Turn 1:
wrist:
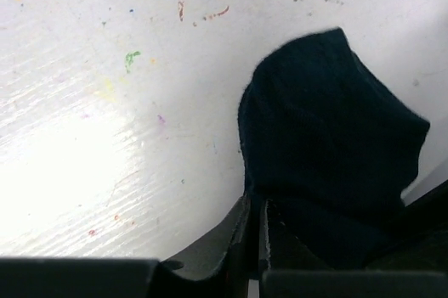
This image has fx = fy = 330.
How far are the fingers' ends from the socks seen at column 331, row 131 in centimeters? 5.0 cm
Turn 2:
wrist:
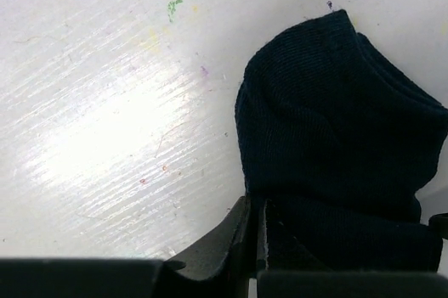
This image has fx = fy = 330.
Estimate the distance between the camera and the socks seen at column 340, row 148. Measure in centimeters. 15.0 cm
